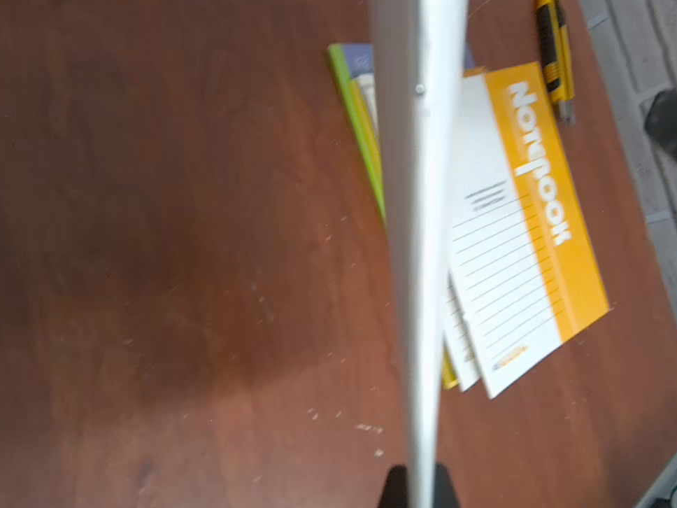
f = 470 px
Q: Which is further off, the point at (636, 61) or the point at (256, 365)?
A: point at (636, 61)
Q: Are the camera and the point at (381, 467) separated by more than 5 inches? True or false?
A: true
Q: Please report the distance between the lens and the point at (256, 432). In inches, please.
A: 10.5
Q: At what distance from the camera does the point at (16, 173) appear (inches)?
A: 9.4
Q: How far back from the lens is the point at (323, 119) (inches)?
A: 12.6
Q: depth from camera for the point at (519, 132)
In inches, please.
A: 14.7
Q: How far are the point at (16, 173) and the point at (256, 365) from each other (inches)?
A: 5.5
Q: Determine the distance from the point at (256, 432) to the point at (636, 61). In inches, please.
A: 24.0
